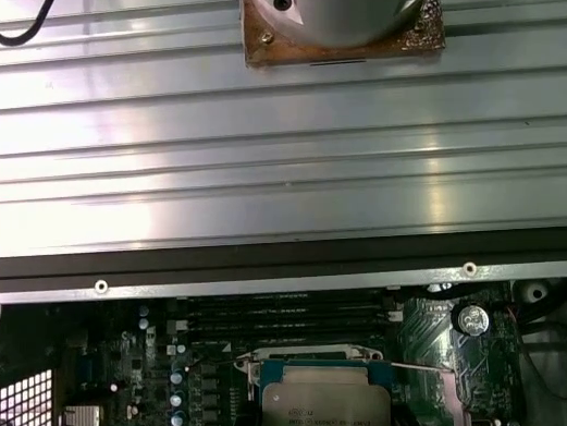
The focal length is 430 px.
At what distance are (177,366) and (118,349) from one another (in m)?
0.045

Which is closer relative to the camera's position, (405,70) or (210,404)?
(210,404)

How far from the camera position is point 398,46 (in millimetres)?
338

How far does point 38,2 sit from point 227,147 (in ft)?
0.669

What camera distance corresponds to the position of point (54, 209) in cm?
33.1

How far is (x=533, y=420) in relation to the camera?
29.2 centimetres

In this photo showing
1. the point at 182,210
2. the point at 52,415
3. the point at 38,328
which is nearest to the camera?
the point at 38,328

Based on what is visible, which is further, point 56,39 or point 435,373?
point 56,39

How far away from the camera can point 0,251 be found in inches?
12.76

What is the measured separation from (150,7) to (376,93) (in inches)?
7.79

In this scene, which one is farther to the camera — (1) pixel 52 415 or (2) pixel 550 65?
(2) pixel 550 65

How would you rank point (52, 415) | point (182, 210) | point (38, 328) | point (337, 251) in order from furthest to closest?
point (182, 210)
point (52, 415)
point (38, 328)
point (337, 251)

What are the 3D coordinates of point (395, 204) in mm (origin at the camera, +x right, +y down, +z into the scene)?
(86, -7, 337)

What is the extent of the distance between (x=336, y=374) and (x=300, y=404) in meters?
0.016

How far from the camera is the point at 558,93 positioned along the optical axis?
13.46 inches

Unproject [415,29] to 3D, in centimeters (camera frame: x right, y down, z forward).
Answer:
(10.2, -14.1, 33.9)

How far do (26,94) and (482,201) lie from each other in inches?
14.75

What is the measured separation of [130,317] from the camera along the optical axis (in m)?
0.300

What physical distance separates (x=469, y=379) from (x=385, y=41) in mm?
252

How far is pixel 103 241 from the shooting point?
33.2 cm

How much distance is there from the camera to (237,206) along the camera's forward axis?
0.337 metres

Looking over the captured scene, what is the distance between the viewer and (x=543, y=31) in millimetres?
346

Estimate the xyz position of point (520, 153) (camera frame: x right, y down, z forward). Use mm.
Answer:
(182, -46, 338)
